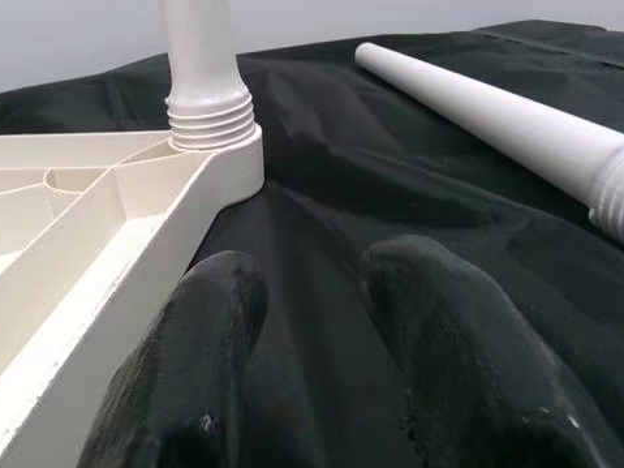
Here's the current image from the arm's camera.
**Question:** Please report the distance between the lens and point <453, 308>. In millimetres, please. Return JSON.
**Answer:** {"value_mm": 71}

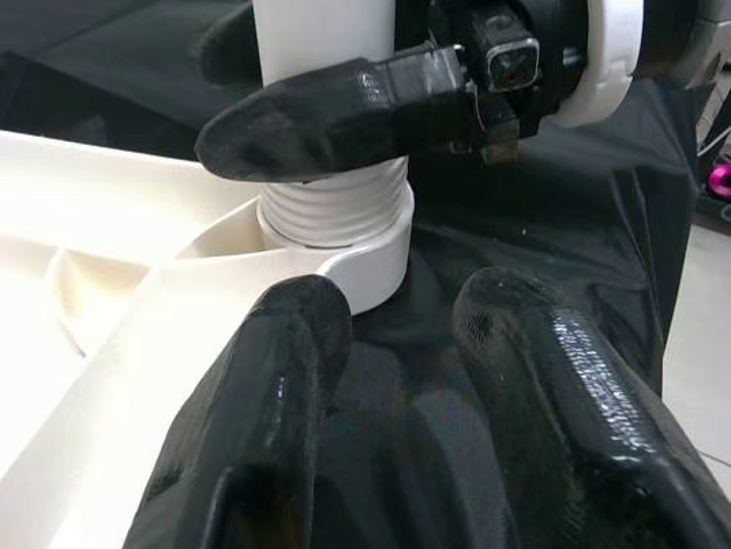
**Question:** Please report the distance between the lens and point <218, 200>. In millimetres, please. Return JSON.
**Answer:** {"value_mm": 205}

